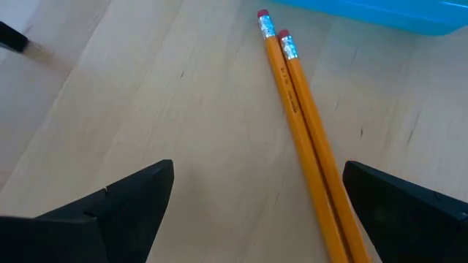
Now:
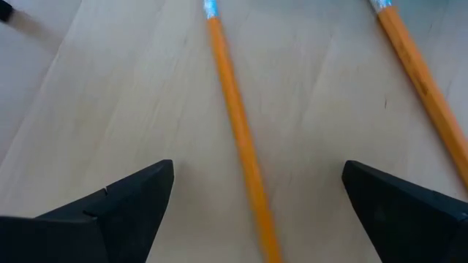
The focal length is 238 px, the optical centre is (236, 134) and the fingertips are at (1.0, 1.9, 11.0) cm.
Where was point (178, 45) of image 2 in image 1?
[175, 78]
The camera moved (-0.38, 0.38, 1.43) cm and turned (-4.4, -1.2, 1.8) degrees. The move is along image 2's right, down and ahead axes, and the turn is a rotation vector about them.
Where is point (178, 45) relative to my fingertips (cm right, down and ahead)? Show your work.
In image 1: (175, 78)
Lens distortion: small
Without the rotation = (175, 78) rotated by (4.4, 1.2, -1.8) degrees = (177, 61)
Disparity in y = 61 - 45 = 16 px
Pixels from centre = 61 - 134 = -73 px
Depth = (focal length × move down - pixels from centre × move ahead) / disparity = (238 × 0.38 - (-73) × 1.43) / 16 = (90.44 - (-104.39)) / 16 = 194.83 / 16 = 12.2 cm
Right of the camera = (x - centre x) × depth / focal length = (178 - 236) × 12.2 / 238 = -3.0 cm
Down from the camera = (y - centre y) × depth / focal length = (45 - 134) × 12.2 / 238 = -4.6 cm
From the fingertips = (right, down, depth) - fingertips = (-3.0, -4.6, 12.2) - (1.0, 1.9, 11.0) = (-4.0, -6.5, 1.2) cm
If I closed now, would that point be between the fingertips? no
